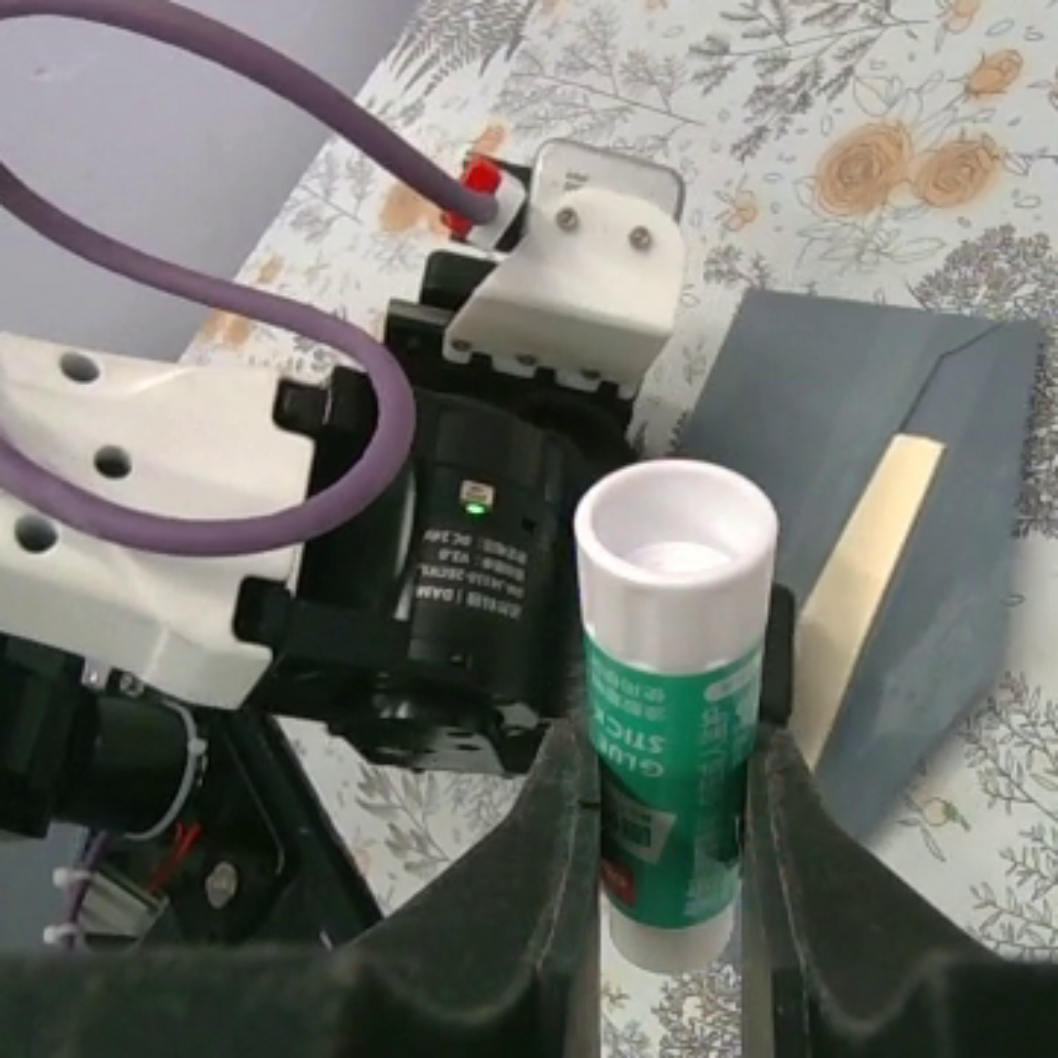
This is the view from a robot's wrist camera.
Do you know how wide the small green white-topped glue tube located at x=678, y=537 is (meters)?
About 0.018 meters across.

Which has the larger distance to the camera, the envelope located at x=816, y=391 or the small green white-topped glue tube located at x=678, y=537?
The envelope is further away.

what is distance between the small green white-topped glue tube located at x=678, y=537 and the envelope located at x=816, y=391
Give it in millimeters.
Close to 299 millimeters.

